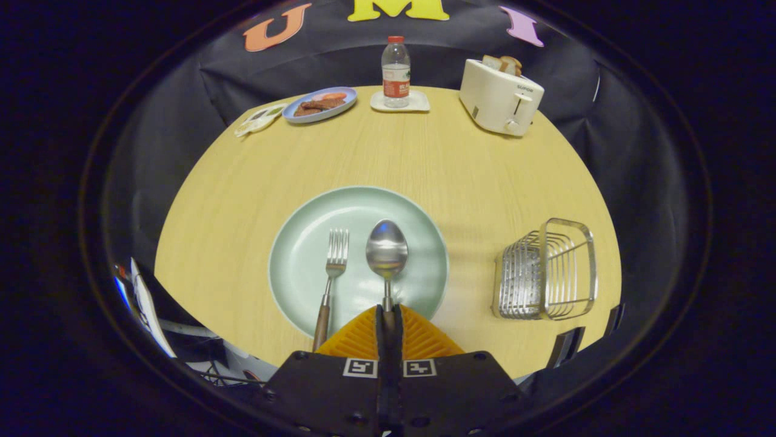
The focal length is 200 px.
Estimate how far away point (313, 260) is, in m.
0.211
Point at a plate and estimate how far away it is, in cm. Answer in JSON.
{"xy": [308, 119], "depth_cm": 34.0}
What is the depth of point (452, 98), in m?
0.414
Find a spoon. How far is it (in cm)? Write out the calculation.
Pixel: (386, 243)
Edges: (367, 260), (401, 270)
Span in pixels = sqrt((401 - 367)^2 + (270 - 260)^2) = 35 px
Physical span ≈ 3.5 cm
Distance from the camera = focal length * physical span / span in pixels = 200 * 3.5 / 35 = 20.0 cm
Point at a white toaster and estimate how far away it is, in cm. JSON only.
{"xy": [499, 96], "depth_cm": 23.4}
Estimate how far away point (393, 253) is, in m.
0.186
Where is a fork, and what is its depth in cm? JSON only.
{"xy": [337, 234], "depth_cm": 22.6}
